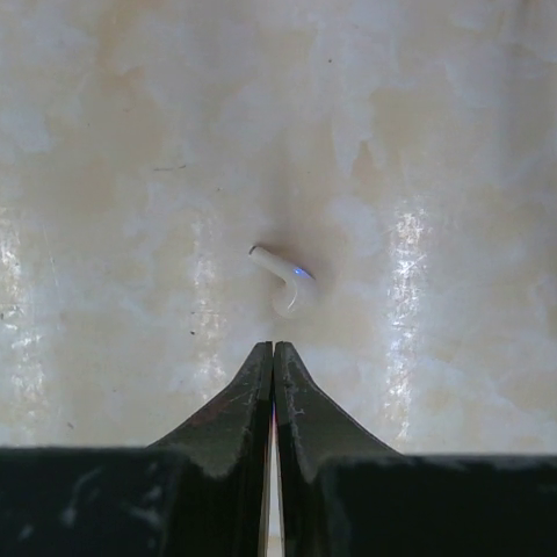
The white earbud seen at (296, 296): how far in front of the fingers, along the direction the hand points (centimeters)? 4.4
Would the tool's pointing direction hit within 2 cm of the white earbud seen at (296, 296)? no
